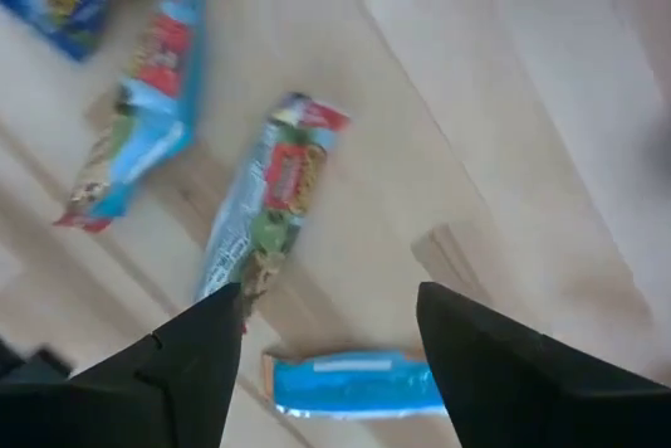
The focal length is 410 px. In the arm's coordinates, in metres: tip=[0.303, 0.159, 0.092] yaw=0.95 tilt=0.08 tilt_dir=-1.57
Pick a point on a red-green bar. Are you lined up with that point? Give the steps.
Red-green bar: pixel (267, 203)
Going straight down, the gripper lands at: (327, 184)
Offset right in the image ≈ -0.028 m
Offset up in the image ≈ -0.003 m
Image right, in the arm's axes = (cos(yaw), sin(yaw)) = (cos(0.95), sin(0.95)) = (0.582, 0.813)
Image up, in the arm's axes = (-sin(yaw), cos(yaw)) = (-0.813, 0.582)
Move = offset right * image right + offset up * image up = -0.028 * (0.582, 0.813) + (-0.003) * (-0.813, 0.582) = (-0.014, -0.025) m
New position = tip + move = (0.303, 0.159) + (-0.014, -0.025) = (0.289, 0.134) m
Distance to move = sqrt((-0.014)^2 + (-0.025)^2) = 0.029 m
Lined up (within 0.02 m)? 0.029 >= 0.02, so no
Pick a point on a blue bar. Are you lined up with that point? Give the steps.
Blue bar: pixel (354, 384)
Going straight down, the gripper lands at: (327, 184)
Offset right in the image ≈ 0.018 m
Offset up in the image ≈ -0.110 m
Image right, in the arm's axes = (cos(yaw), sin(yaw)) = (cos(0.95), sin(0.95)) = (0.582, 0.813)
Image up, in the arm's axes = (-sin(yaw), cos(yaw)) = (-0.813, 0.582)
Move = offset right * image right + offset up * image up = 0.018 * (0.582, 0.813) + (-0.110) * (-0.813, 0.582) = (0.100, -0.049) m
New position = tip + move = (0.303, 0.159) + (0.100, -0.049) = (0.403, 0.110) m
Distance to move = sqrt(0.100^2 + (-0.049)^2) = 0.111 m
Lined up (within 0.02 m)? 0.111 >= 0.02, so no
